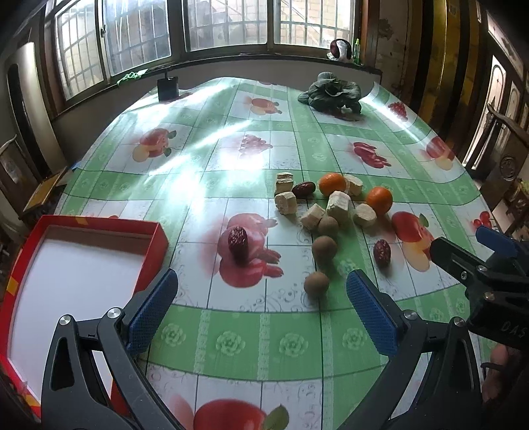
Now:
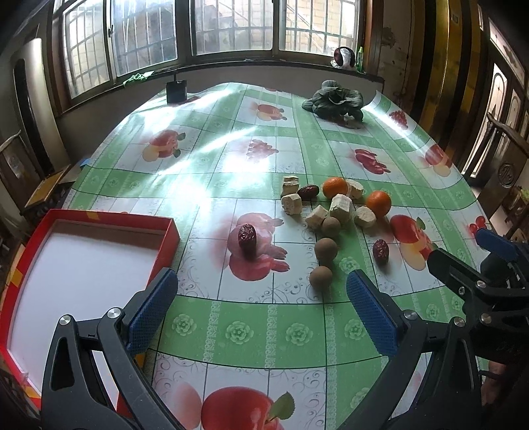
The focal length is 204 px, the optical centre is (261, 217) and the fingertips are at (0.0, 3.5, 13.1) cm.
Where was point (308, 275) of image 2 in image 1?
[303, 281]
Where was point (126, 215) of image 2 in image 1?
[113, 220]
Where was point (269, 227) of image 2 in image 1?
[261, 229]
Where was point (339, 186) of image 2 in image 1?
[337, 183]
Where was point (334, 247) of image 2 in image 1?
[332, 245]
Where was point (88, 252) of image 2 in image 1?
[79, 258]
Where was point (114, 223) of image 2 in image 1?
[103, 228]
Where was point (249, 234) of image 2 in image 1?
[239, 237]
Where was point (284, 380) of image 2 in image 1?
[278, 392]
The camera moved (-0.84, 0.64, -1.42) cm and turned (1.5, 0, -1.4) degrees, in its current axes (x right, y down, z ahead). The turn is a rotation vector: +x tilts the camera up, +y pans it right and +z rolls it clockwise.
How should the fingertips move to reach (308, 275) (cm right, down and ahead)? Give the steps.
In image 1: (303, 281)
Lens distortion: small
Without the rotation = (303, 281) rotated by (-1.5, 0, 1.4) degrees = (302, 288)
Disparity in y = 288 - 275 = 13 px
Pixels from centre = 288 - 217 = 71 px
Depth = (focal length · move down - pixels from centre · move ahead) / disparity = (204 · 0.64 - 71 · (-1.42)) / 13 = (130.56 - (-100.82)) / 13 = 231.38 / 13 = 17.8 cm
Right of the camera ≈ 4.3 cm
Down from the camera ≈ 5.3 cm
From the fingertips = (right, down, depth) - fingertips = (4.3, 5.3, 17.8) - (0.0, 3.5, 13.1) = (4.3, 1.8, 4.7) cm
Between the fingers? no
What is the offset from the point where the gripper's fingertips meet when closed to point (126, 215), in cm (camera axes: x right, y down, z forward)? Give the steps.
In image 1: (113, 220)
Lens distortion: too large to triangulate
Depth ≈ 19.4 cm
Right of the camera ≈ -15.3 cm
Down from the camera ≈ -0.2 cm
From the fingertips = (right, down, depth) - fingertips = (-15.3, -0.2, 19.4) - (0.0, 3.5, 13.1) = (-15.3, -3.7, 6.3) cm
Between the fingers? no
